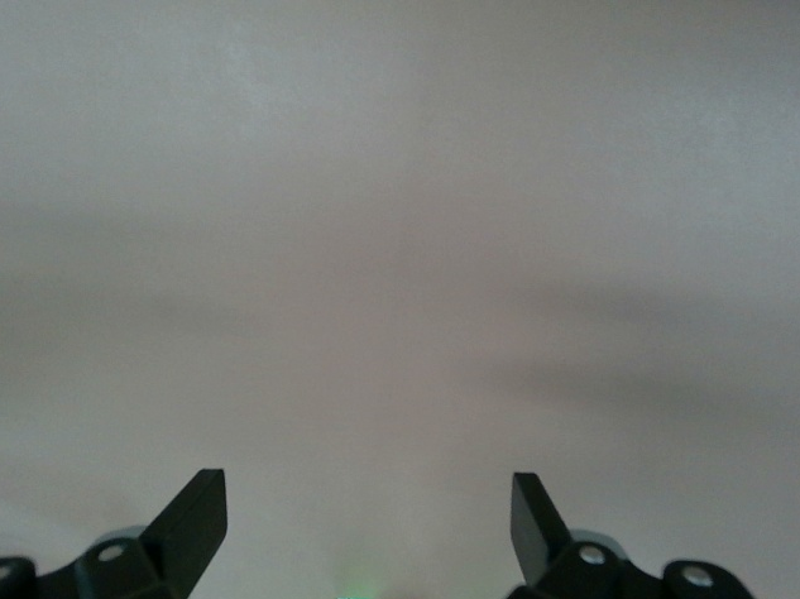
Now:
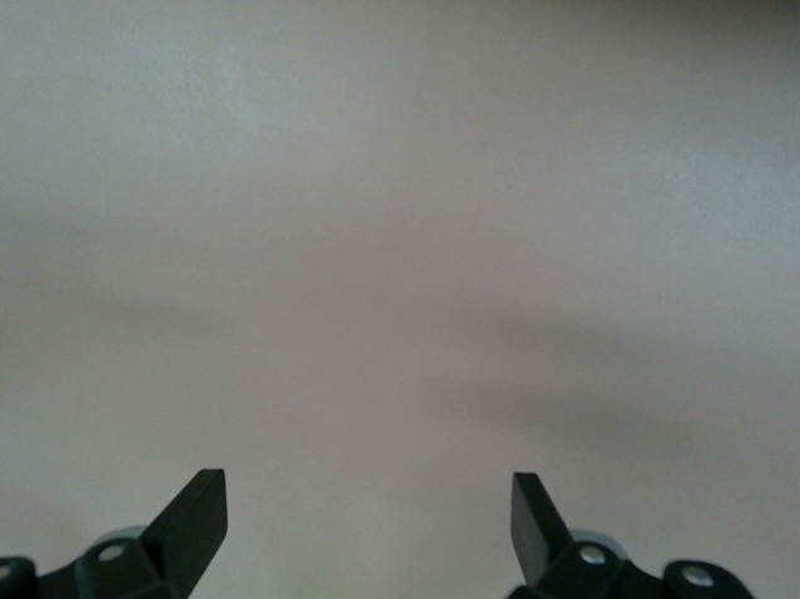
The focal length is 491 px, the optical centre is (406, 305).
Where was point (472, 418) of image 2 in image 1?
[503, 390]
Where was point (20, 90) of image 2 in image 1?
[38, 89]
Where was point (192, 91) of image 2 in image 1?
[200, 75]
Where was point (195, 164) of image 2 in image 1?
[209, 149]
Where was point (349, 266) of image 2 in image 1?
[369, 241]
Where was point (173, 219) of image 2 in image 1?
[192, 206]
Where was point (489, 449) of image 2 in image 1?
[523, 420]
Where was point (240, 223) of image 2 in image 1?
[258, 205]
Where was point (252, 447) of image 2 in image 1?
[285, 428]
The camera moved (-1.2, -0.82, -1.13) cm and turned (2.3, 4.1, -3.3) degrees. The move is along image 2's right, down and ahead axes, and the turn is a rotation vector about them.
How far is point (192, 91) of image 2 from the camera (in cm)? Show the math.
Same point in image 1: (200, 75)
Lens distortion: small
With the camera's turn undone = (200, 75) rotated by (-2.3, -4.1, 3.3) degrees = (175, 79)
Disparity in x = 175 - 192 = -17 px
Pixels from centre = 175 - 406 = -231 px
Depth = (focal length * move right - pixels from centre * move ahead) / disparity = (491 * (-1.2) - (-231) * (-1.13)) / (-17) = (-589.2 - 261.03) / (-17) = -850.23 / (-17) = 50.0 cm
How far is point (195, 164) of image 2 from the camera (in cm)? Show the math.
Same point in image 1: (209, 149)
Lens distortion: small
With the camera's turn undone = (209, 149) rotated by (-2.3, -4.1, 3.3) degrees = (179, 154)
Disparity in x = 179 - 195 = -16 px
Pixels from centre = 179 - 406 = -227 px
Depth = (focal length * move right - pixels from centre * move ahead) / disparity = (491 * (-1.2) - (-227) * (-1.13)) / (-16) = (-589.2 - 256.51) / (-16) = -845.71 / (-16) = 52.9 cm
